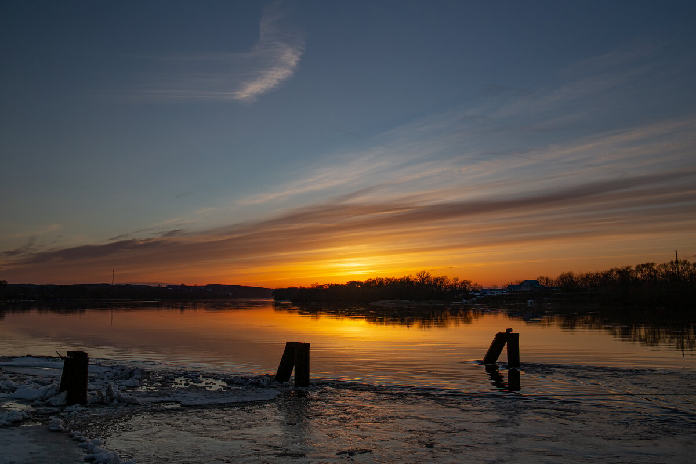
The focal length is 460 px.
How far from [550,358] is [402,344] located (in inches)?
436

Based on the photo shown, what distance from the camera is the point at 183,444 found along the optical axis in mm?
9422

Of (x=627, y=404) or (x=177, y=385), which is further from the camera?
(x=177, y=385)

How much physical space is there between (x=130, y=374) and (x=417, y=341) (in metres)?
22.3

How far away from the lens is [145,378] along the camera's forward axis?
55.4ft

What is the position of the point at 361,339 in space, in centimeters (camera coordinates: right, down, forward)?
(109, 857, 3669)

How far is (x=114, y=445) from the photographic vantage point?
30.6ft

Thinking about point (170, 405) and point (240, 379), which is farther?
point (240, 379)

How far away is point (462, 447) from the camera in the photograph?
937 centimetres

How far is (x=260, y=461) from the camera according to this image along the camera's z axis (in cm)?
850

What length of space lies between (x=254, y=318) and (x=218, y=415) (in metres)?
57.5

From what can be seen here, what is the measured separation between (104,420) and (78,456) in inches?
110

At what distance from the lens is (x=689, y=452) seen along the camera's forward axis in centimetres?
909

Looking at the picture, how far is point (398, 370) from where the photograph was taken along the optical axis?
816 inches

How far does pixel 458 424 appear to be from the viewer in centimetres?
1112

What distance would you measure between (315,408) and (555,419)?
6.29 metres

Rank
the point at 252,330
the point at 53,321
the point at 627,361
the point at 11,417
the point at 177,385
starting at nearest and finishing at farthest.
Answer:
the point at 11,417
the point at 177,385
the point at 627,361
the point at 252,330
the point at 53,321

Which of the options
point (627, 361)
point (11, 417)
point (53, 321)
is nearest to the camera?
point (11, 417)

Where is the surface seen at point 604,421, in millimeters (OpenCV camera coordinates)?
(6324, 4680, 11352)

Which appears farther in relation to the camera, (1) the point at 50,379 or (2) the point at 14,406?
(1) the point at 50,379

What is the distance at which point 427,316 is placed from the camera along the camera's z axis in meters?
73.1

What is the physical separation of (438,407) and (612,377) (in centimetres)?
866

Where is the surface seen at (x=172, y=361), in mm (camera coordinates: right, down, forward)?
(-8967, 6625, 23547)
